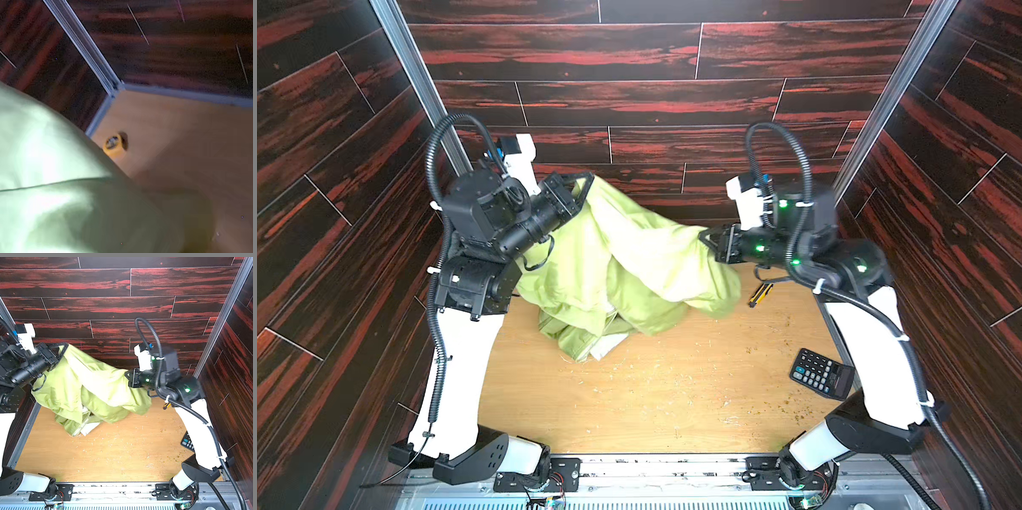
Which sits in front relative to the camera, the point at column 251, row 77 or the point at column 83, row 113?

The point at column 251, row 77.

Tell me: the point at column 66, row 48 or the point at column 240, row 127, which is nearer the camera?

The point at column 240, row 127 is in front.

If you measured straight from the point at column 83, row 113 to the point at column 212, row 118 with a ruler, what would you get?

Roughly 41.4cm in a straight line.

